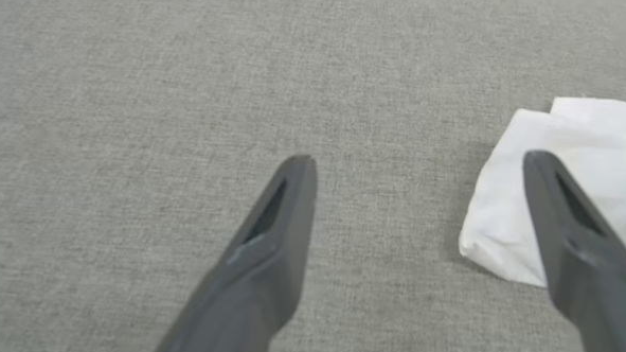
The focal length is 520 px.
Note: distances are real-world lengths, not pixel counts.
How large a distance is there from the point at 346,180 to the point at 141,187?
0.253ft

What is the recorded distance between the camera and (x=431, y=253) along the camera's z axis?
0.195 metres

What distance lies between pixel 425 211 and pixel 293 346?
0.221ft

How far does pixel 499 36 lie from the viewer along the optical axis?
28.5 centimetres

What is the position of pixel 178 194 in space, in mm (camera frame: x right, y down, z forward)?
(-49, 6, 216)

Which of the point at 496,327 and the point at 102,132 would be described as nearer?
the point at 496,327

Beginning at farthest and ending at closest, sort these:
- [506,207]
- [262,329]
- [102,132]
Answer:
[102,132]
[506,207]
[262,329]

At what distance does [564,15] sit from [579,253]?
0.284m

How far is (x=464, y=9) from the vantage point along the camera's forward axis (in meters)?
0.306

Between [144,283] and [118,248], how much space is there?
18 millimetres

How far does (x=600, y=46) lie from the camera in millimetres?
280

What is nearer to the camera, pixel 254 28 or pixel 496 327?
pixel 496 327

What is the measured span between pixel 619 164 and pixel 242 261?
14.1cm

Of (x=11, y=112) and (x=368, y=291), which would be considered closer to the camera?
(x=368, y=291)

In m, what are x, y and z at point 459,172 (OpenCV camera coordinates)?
(0.061, -0.001, 0.218)

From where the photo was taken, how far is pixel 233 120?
240 millimetres

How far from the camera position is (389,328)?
18.1cm

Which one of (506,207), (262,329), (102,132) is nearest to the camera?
(262,329)

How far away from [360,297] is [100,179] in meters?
0.109

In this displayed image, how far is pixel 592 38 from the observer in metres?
0.287

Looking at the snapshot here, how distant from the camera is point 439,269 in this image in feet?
0.628

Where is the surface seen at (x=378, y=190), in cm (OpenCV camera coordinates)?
(2.6, 0.6, 21.3)

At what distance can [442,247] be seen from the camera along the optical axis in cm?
19.7
